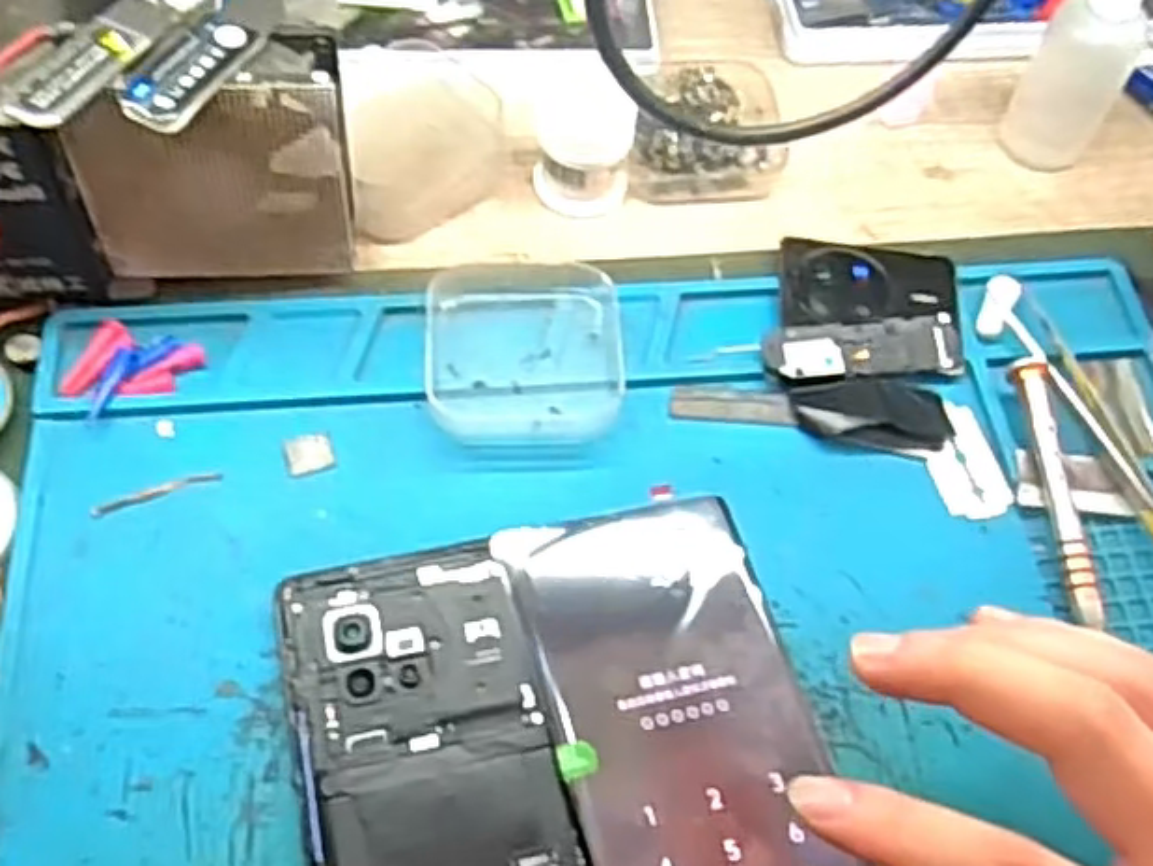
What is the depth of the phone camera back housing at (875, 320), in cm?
39.0
